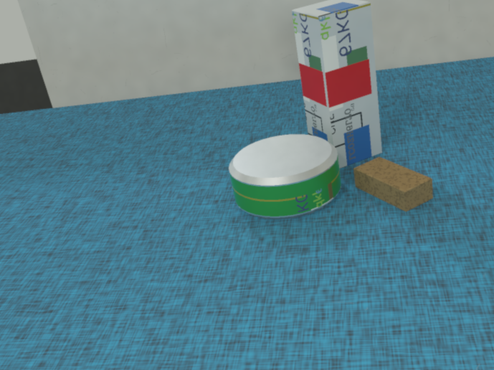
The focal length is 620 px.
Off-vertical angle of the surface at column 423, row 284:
90°
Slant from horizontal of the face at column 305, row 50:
90°
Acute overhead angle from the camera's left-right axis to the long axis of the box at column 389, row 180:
59°
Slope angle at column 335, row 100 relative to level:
90°
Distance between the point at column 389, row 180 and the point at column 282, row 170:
0.078 meters
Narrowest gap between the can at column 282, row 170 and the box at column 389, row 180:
0.011 meters
